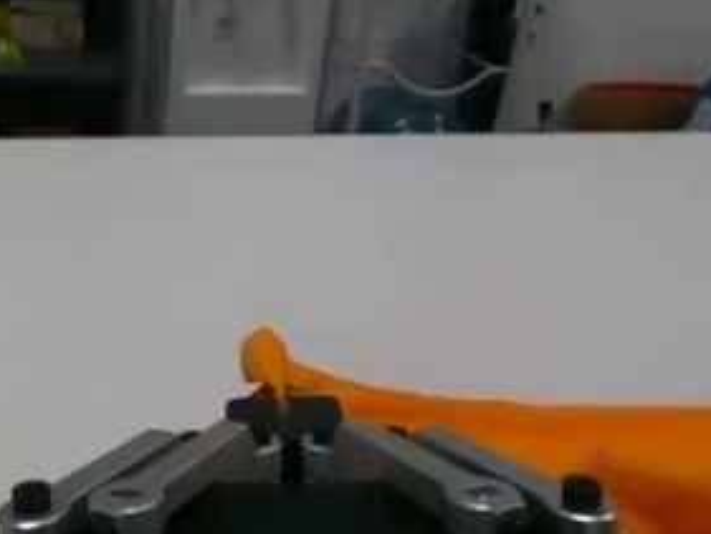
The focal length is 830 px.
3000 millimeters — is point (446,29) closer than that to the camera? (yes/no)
Yes.
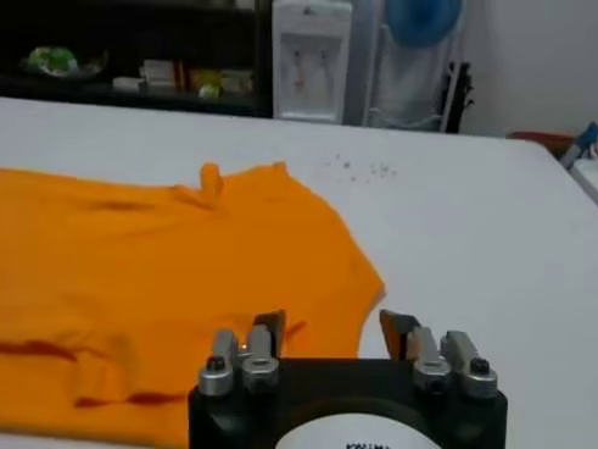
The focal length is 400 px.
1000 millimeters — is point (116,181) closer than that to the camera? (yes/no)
Yes.
